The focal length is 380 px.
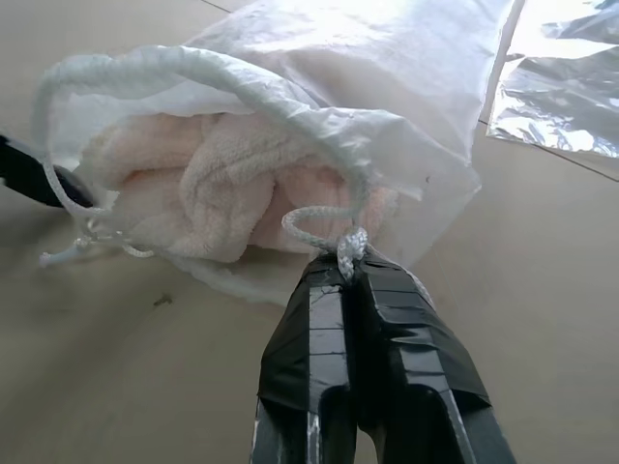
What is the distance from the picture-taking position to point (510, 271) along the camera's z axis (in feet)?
0.578

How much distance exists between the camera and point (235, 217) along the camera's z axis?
13.4 cm

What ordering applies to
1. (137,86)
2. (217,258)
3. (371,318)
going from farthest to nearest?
(217,258) → (137,86) → (371,318)

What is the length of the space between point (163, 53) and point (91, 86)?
0.119 ft

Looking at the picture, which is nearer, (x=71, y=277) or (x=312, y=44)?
(x=312, y=44)

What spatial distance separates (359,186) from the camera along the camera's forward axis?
0.285 ft

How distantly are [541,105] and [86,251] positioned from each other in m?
0.289

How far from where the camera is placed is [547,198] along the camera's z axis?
0.202 metres

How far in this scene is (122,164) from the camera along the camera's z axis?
14.0cm

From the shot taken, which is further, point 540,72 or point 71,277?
point 540,72

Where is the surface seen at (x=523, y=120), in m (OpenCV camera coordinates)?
(0.141, -0.072, 0.244)

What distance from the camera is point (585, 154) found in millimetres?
220

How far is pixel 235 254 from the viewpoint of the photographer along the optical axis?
0.483 feet

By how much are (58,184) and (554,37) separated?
0.332 metres

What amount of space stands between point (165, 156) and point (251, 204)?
3.5cm

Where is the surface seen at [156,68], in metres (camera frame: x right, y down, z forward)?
(-0.037, -0.041, 0.095)

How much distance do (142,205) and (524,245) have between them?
0.175 metres

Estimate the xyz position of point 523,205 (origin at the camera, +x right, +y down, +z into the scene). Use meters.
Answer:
(0.116, -0.014, 0.201)

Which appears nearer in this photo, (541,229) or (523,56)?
(541,229)

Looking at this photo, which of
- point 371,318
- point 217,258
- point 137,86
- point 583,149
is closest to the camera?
point 371,318

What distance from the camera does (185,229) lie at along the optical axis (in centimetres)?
14.2

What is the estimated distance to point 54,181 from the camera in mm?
157

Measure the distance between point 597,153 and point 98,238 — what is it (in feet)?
0.888
